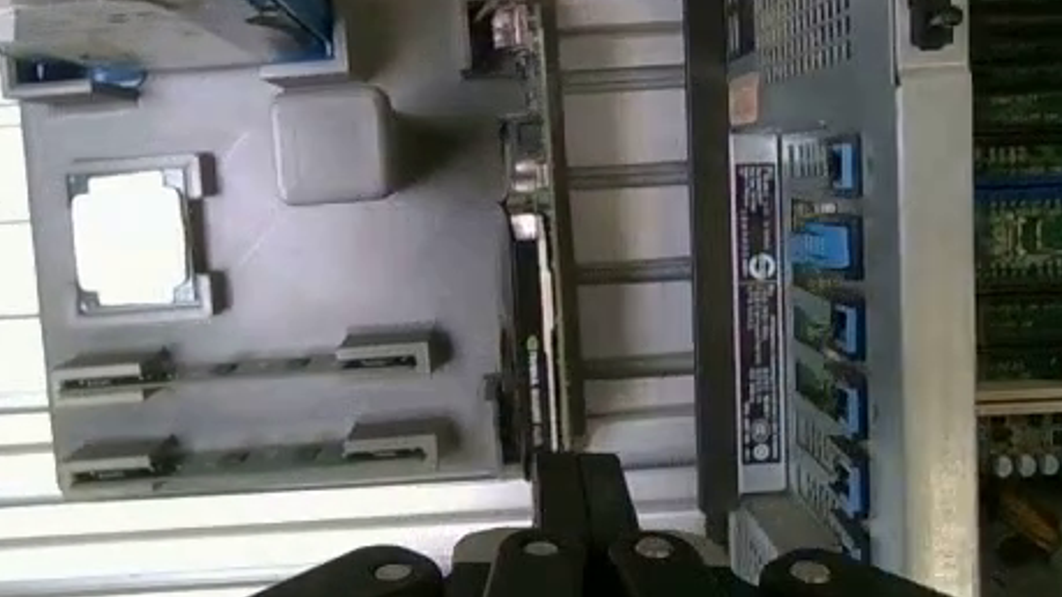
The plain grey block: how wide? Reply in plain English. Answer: Around 3.0 centimetres across.
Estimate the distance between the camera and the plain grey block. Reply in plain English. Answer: It's 22.6 centimetres away.
